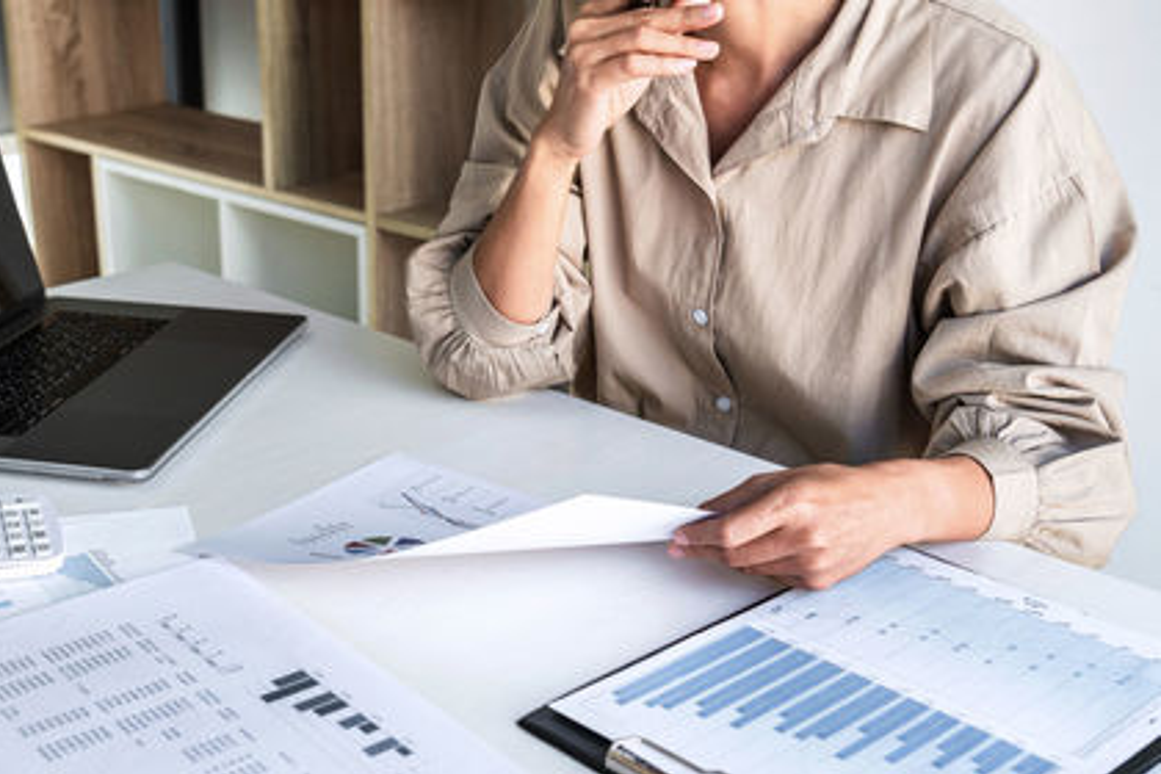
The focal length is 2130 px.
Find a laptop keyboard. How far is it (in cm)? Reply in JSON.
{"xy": [31, 374], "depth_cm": 139.0}
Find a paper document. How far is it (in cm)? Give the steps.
Pixel: (432, 518)
Edge pixels: (189, 551), (697, 512)
Size in pixels = √((697 - 189)² + (551 - 512)²) = 509 px
Real size ≈ 28.3 cm
Distance from the camera = focal length · real size / size in pixels = 2130 · 28.3 / 509 = 118.4 cm
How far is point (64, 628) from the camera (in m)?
1.074
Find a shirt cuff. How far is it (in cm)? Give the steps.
Pixel: (487, 310)
Edge pixels: (451, 280), (526, 341)
Size in pixels = √((526 - 451)² + (341 - 280)²) = 97 px
Real size ≈ 6.3 cm
Distance from the camera = focal length · real size / size in pixels = 2130 · 6.3 / 97 = 138.3 cm
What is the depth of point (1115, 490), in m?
1.231
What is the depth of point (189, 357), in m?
1.424
